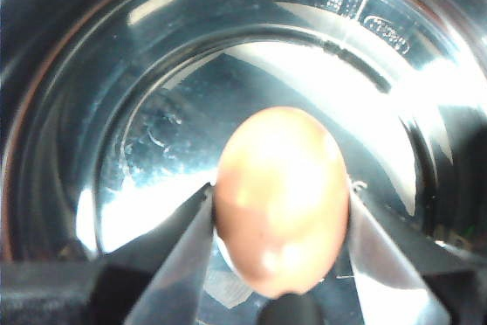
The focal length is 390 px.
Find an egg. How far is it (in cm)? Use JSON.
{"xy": [282, 193], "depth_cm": 10.9}
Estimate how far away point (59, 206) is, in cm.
14.2
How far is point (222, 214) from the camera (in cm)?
11.6
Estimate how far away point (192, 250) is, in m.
0.104
